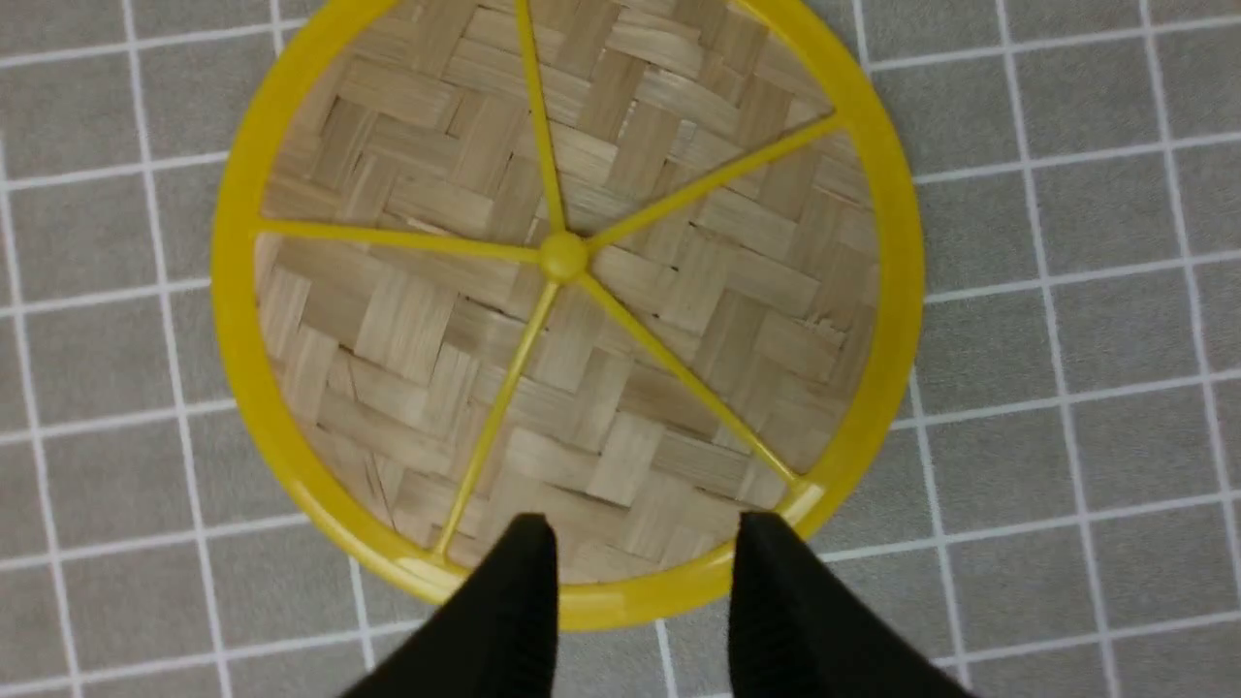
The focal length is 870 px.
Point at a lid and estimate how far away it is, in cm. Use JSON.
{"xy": [679, 292], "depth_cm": 24.8}
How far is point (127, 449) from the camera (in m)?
0.277
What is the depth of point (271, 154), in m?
0.263
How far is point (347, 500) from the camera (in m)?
0.255
